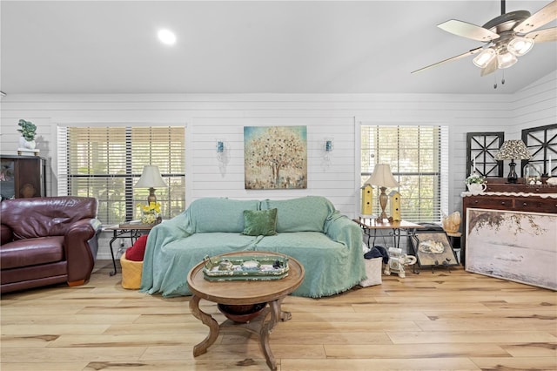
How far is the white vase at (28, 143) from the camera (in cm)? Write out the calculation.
Edge pixels: (18, 143), (36, 143)
Real size ≈ 23.6 cm
Apparent size = 36 - 18 = 18 px
Focal length ≈ 250 px
Depth = focal length * real size / apparent size = 250 * 23.6 / 18 = 327.8 cm
